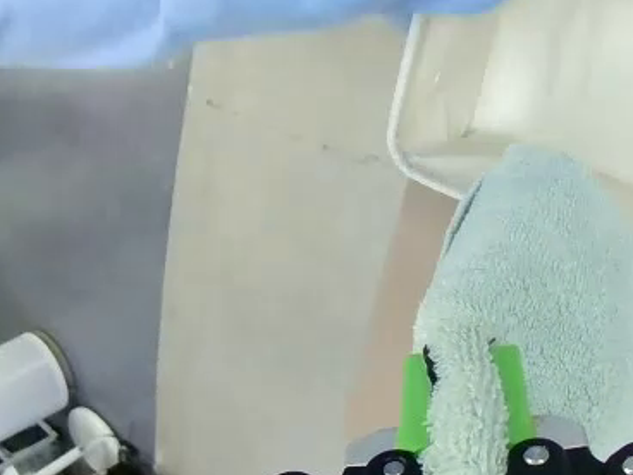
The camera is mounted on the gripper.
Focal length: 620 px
depth at the spot at pixel (73, 164): 7 feet.
depth at the spot at pixel (282, 376): 6 feet.
depth at the spot at pixel (305, 346): 6 feet.
depth at the spot at pixel (86, 417): 9 feet.
depth at the spot at pixel (117, 234): 7 feet.
the green triangle towel at (553, 293) ↔ the spot at pixel (585, 80) distance: 1 foot.
farther object (the spot at pixel (432, 73) | the green triangle towel at (553, 293)): The spot at pixel (432, 73).
